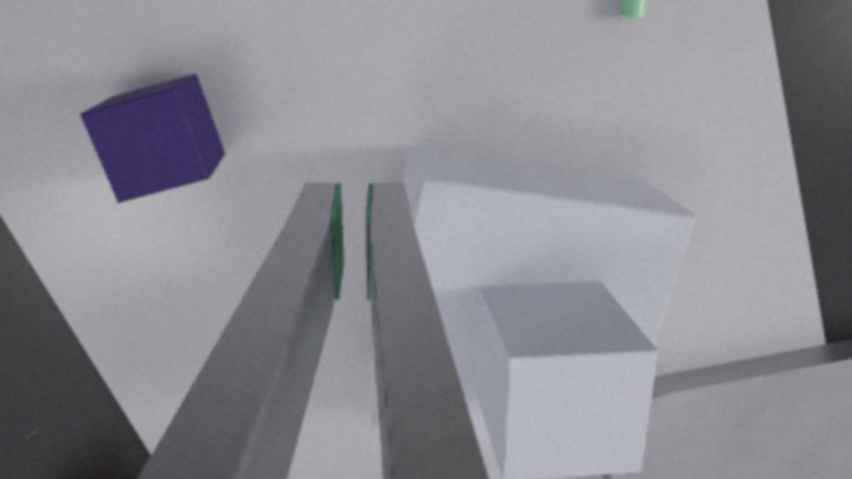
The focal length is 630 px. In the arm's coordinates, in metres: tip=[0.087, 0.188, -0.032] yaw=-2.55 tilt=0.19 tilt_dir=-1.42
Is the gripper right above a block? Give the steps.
Block: at (156, 137)
Spot straight below the gripper: (352, 154)
Offset right in the picture ≈ -0.057 m
Offset up in the picture ≈ 0.014 m
Picture right, in the arm's axes = (cos(yaw), sin(yaw)) = (cos(-2.55), sin(-2.55)) = (-0.830, -0.558)
Picture up, in the arm's axes = (-sin(yaw), cos(yaw)) = (0.558, -0.830)
Move = offset right · picture right + offset up · picture up = -0.057 · (-0.830, -0.558) + 0.014 · (0.558, -0.830) = (0.055, 0.020) m
Target = tip + move = (0.087, 0.188) + (0.055, 0.020) = (0.142, 0.208) m
Length of the move = √(0.055² + 0.020²) = 0.059 m
Lined up (within 0.02 m)? 0.059 ≥ 0.02, so no
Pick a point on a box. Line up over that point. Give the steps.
Box: at (535, 241)
Spot straight below the gripper: (352, 154)
Offset right in the picture ≈ 0.055 m
Offset up in the picture ≈ -0.017 m
Picture right, in the arm's axes = (cos(yaw), sin(yaw)) = (cos(-2.55), sin(-2.55)) = (-0.830, -0.558)
Picture up, in the arm's axes = (-sin(yaw), cos(yaw)) = (0.558, -0.830)
Move = offset right · picture right + offset up · picture up = 0.055 · (-0.830, -0.558) + (-0.017) · (0.558, -0.830) = (-0.055, -0.017) m
Target = tip + move = (0.087, 0.188) + (-0.055, -0.017) = (0.032, 0.171) m
Length of the move = √((-0.055)² + (-0.017)²) = 0.058 m
Lined up before the move (within 0.02 m)? 0.058 ≥ 0.02, so no
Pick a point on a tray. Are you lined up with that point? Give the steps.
Tray: at (778, 464)
Spot straight below the gripper: (352, 154)
Offset right in the picture ≈ 0.181 m
Offset up in the picture ≈ -0.138 m
Picture right, in the arm's axes = (cos(yaw), sin(yaw)) = (cos(-2.55), sin(-2.55)) = (-0.830, -0.558)
Picture up, in the arm's axes = (-sin(yaw), cos(yaw)) = (0.558, -0.830)
Move = offset right · picture right + offset up · picture up = 0.181 · (-0.830, -0.558) + (-0.138) · (0.558, -0.830) = (-0.227, 0.014) m
Target = tip + move = (0.087, 0.188) + (-0.227, 0.014) = (-0.140, 0.202) m
Length of the move = √((-0.227)² + 0.014²) = 0.227 m
Lined up (within 0.02 m)? 0.227 ≥ 0.02, so no
